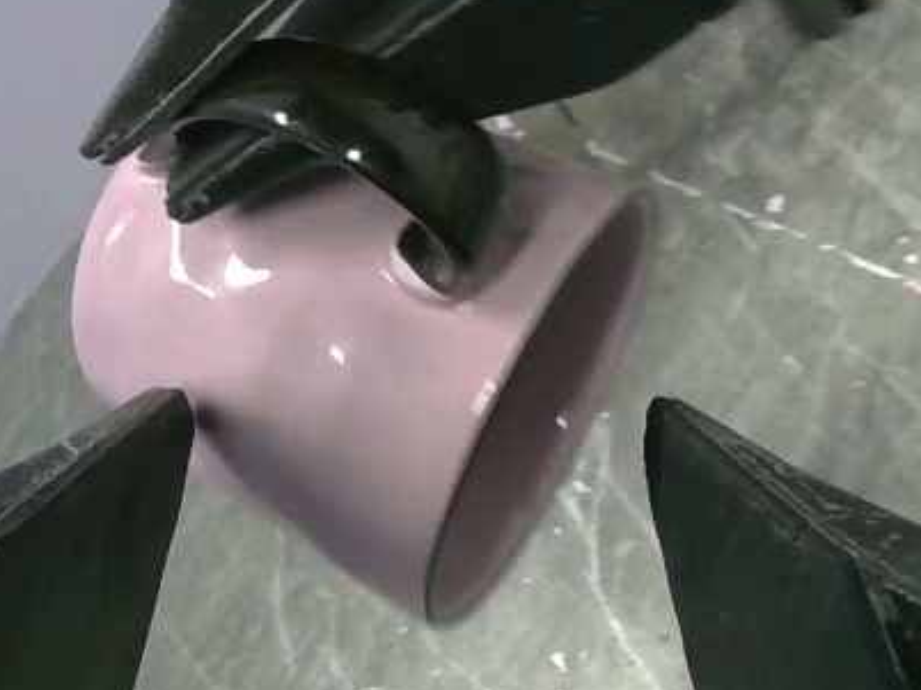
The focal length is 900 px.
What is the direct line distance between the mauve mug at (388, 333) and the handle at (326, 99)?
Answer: roughly 0.04m
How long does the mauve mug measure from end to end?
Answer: roughly 0.10m
